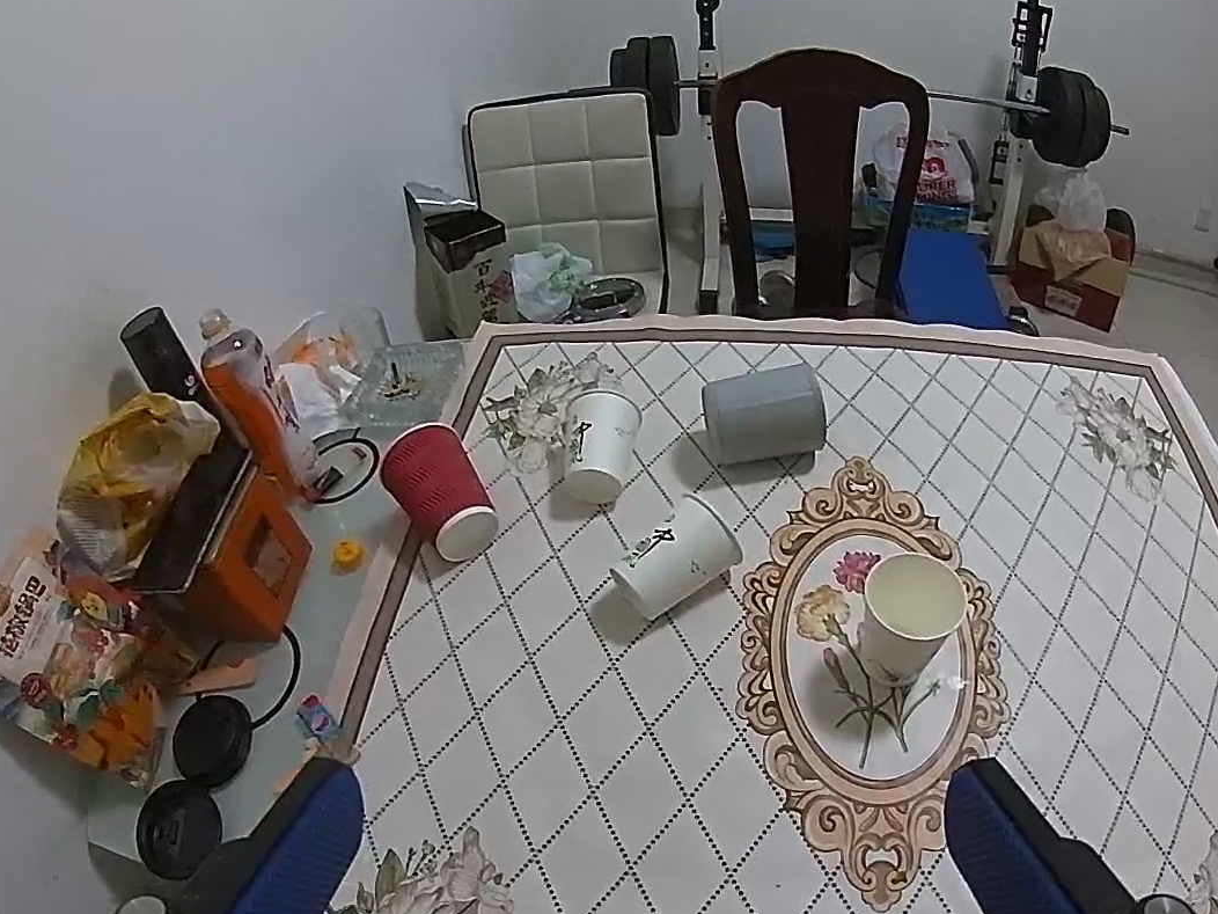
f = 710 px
<question>In the image, which direction should the red ribbed paper cup at (439, 491) be nudged to increase its distance from the grey cylindrical cup at (763, 414), right or left?</question>
<answer>left</answer>
<question>Which half of the picture would contain the oval floral medallion, left or right, after a flip that keeps the top and bottom edges where they are?</question>
<answer>left</answer>
<question>Measuring horizontal pixel position from the image's left edge, is the red ribbed paper cup at (439, 491) farther from that edge than the grey cylindrical cup at (763, 414)?</question>
<answer>no</answer>
<question>Of the two upright gridlines in a rule-of-thirds overlay, which one, right or left, is more distant from the oval floral medallion?</question>
<answer>left</answer>
